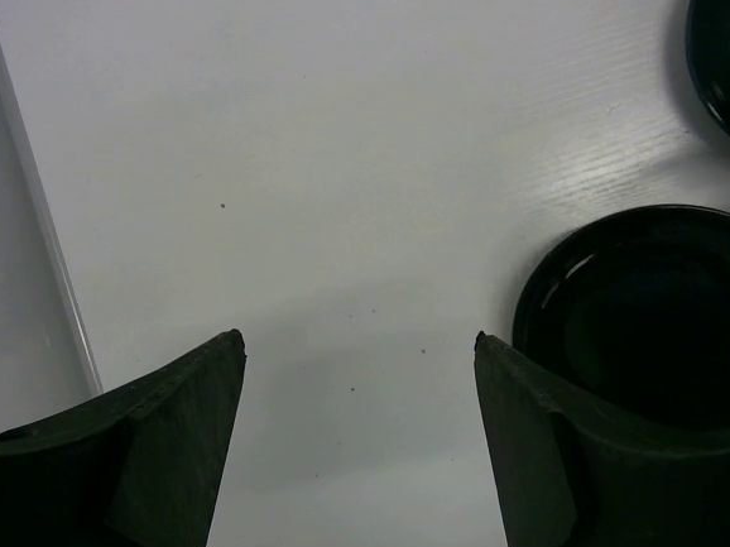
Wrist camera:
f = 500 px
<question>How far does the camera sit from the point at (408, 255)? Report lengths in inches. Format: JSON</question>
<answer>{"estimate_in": 12.4}</answer>
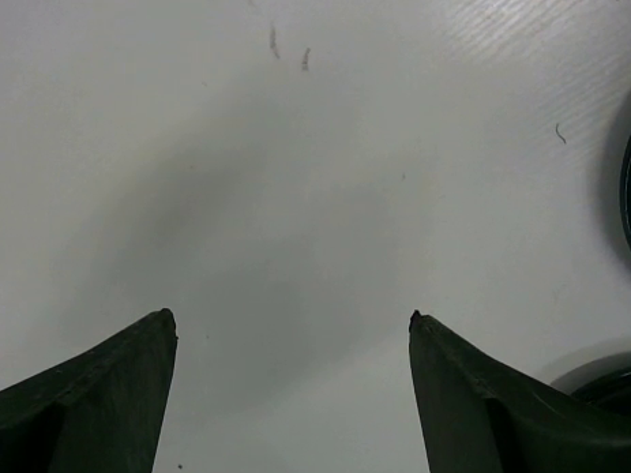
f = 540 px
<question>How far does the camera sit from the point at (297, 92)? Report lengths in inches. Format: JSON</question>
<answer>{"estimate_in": 9.9}</answer>
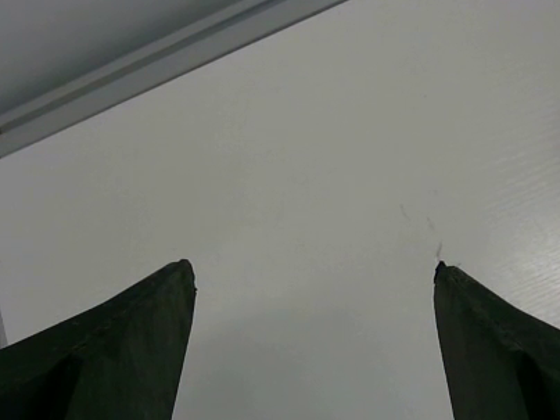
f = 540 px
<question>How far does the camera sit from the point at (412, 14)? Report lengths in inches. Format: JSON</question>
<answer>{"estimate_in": 16.4}</answer>
